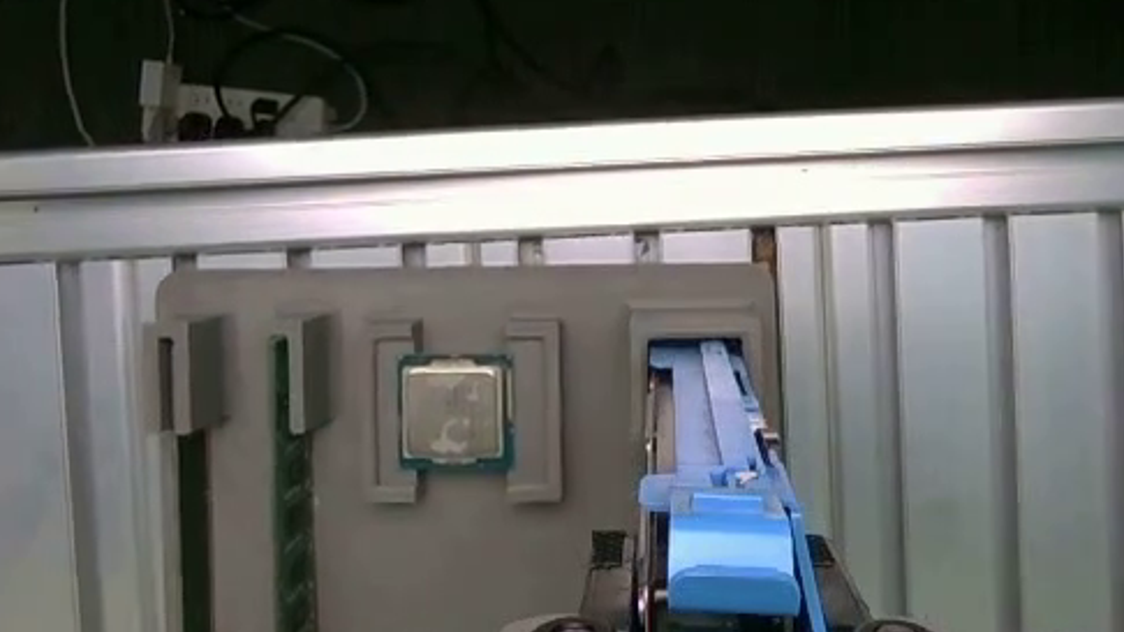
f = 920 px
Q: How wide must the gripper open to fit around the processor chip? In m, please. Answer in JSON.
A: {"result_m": 0.036}
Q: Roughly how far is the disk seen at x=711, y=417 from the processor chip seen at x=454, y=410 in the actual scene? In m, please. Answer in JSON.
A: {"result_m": 0.133}
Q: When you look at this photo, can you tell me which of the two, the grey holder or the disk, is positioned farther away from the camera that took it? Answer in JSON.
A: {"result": "grey holder"}
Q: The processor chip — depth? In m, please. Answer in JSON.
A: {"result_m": 0.295}
